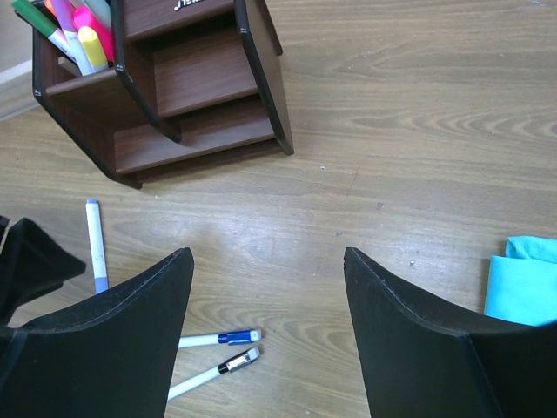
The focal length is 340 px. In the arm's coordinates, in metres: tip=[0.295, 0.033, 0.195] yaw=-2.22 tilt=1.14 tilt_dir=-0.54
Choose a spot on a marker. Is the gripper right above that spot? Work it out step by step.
Marker: pixel (244, 359)
Where the gripper would land: (320, 279)
Offset right in the picture ~ -0.069 m
Offset up in the picture ~ -0.070 m
Picture right, in the arm's axes = (cos(yaw), sin(yaw)) = (cos(-2.22), sin(-2.22)) = (-0.605, -0.797)
Picture up, in the arm's axes = (-sin(yaw), cos(yaw)) = (0.797, -0.605)
Move = offset right * picture right + offset up * picture up = -0.069 * (-0.605, -0.797) + (-0.070) * (0.797, -0.605) = (-0.014, 0.097) m
Goal = tip + move = (0.295, 0.033) + (-0.014, 0.097) = (0.281, 0.130) m
Length of the move = sqrt((-0.014)**2 + 0.097**2) = 0.098 m
Lined up (within 0.02 m)? 0.098 >= 0.02, so no
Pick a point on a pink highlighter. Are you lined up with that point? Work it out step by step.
Pink highlighter: pixel (83, 17)
Where the gripper would land: (320, 279)
Offset right in the picture ~ -0.146 m
Offset up in the picture ~ 0.182 m
Picture right, in the arm's axes = (cos(yaw), sin(yaw)) = (cos(-2.22), sin(-2.22)) = (-0.605, -0.797)
Picture up, in the arm's axes = (-sin(yaw), cos(yaw)) = (0.797, -0.605)
Move = offset right * picture right + offset up * picture up = -0.146 * (-0.605, -0.797) + 0.182 * (0.797, -0.605) = (0.233, 0.006) m
Goal = tip + move = (0.295, 0.033) + (0.233, 0.006) = (0.528, 0.039) m
Length of the move = sqrt(0.233**2 + 0.006**2) = 0.233 m
Lined up (within 0.02 m)? 0.233 >= 0.02, so no
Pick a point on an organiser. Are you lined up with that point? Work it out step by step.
Organiser: pixel (190, 97)
Where the gripper would land: (320, 279)
Offset right in the picture ~ -0.095 m
Offset up in the picture ~ 0.150 m
Picture right, in the arm's axes = (cos(yaw), sin(yaw)) = (cos(-2.22), sin(-2.22)) = (-0.605, -0.797)
Picture up, in the arm's axes = (-sin(yaw), cos(yaw)) = (0.797, -0.605)
Move = offset right * picture right + offset up * picture up = -0.095 * (-0.605, -0.797) + 0.150 * (0.797, -0.605) = (0.177, -0.015) m
Goal = tip + move = (0.295, 0.033) + (0.177, -0.015) = (0.472, 0.018) m
Length of the move = sqrt(0.177**2 + (-0.015)**2) = 0.178 m
Lined up (within 0.02 m)? 0.178 >= 0.02, so no
